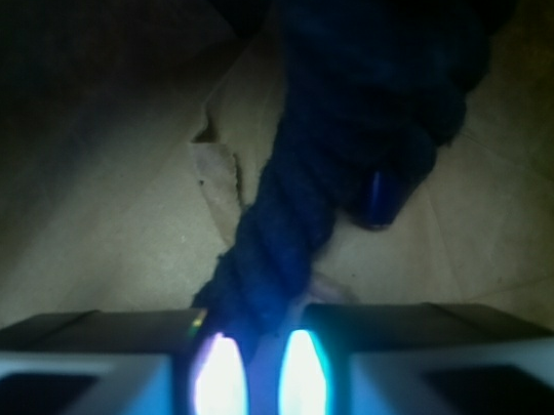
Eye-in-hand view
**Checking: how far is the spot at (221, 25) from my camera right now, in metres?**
0.083 metres from the camera.

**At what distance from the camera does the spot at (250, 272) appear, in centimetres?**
6.7 centimetres from the camera.

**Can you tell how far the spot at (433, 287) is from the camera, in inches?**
Its depth is about 3.0 inches.

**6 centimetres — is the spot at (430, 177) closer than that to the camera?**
Nope

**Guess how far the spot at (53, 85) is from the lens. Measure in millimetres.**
I'd estimate 70 millimetres.

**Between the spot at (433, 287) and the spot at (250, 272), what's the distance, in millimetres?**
Close to 42 millimetres.

